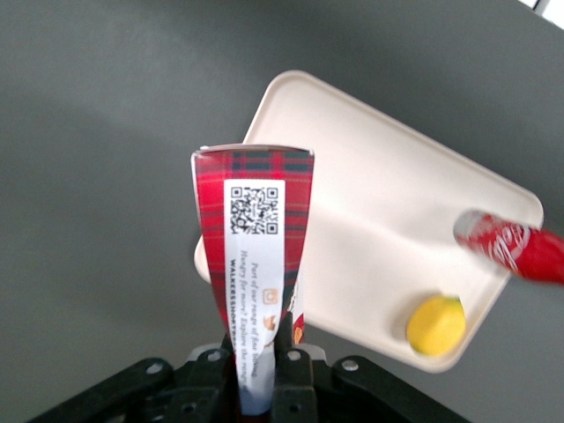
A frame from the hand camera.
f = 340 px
- is the white label more distant from the lens than the point at column 196, row 331
Answer in JSON.
- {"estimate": false}
- Find any box and give the pixel. Answer in JSON.
- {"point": [256, 237]}
- From this vantage point, how far off is the point at column 229, row 248 in meters? Answer in JSON.
- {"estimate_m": 0.107}
- Where in the image can you see the cream tray? Answer in JSON.
- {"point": [378, 211]}
- How distant is the point at column 274, row 217 from the point at column 466, row 155 in meters? Answer in JSON.
- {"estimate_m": 0.382}
